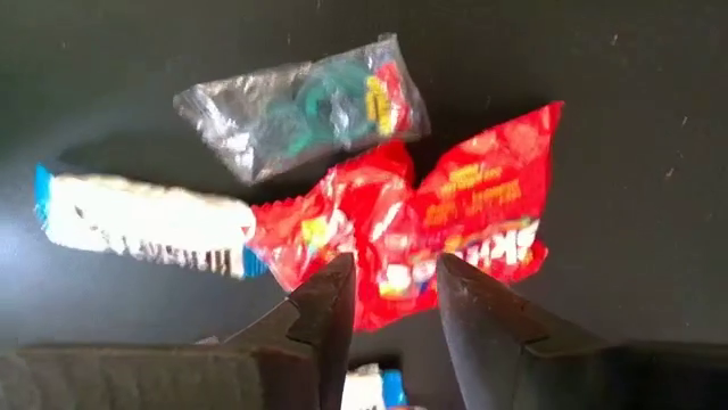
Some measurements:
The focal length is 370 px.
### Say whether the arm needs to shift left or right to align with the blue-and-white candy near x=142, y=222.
Left.

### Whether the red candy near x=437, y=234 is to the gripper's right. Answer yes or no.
Yes.

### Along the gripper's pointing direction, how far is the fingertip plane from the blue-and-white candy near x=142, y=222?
3.5 cm.

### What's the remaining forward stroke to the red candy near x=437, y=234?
1.3 cm.

